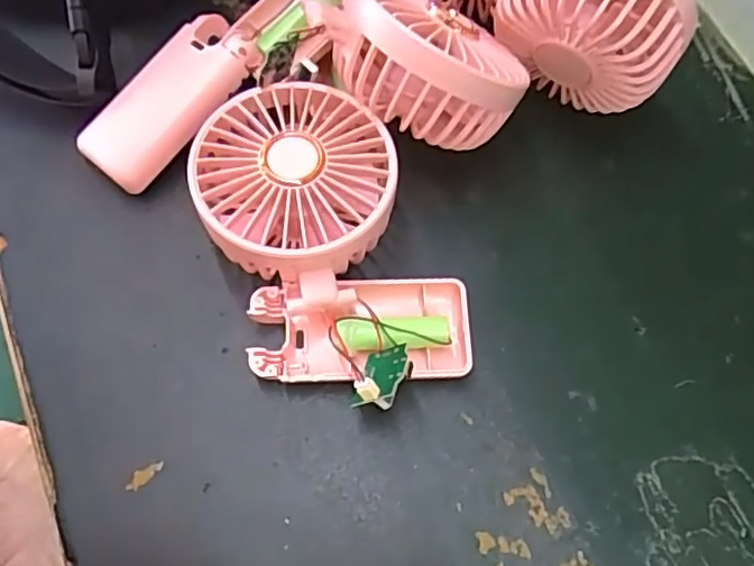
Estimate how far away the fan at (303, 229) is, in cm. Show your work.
Edges: (274, 84), (385, 407)
True span ≈ 14.9 cm
Span in the image = sqrt((385 - 274)^2 + (407 - 84)^2) = 342 px
Focal length ≈ 660 px
Distance = focal length * true span / span in the image = 660 * 14.9 / 342 = 28.8 cm
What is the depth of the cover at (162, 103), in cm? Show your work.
Edges: (230, 27), (99, 169)
True span ≈ 9.3 cm
Span in the image = sqrt((230 - 99)^2 + (169 - 27)^2) = 193 px
Distance = focal length * true span / span in the image = 660 * 9.3 / 193 = 31.8 cm
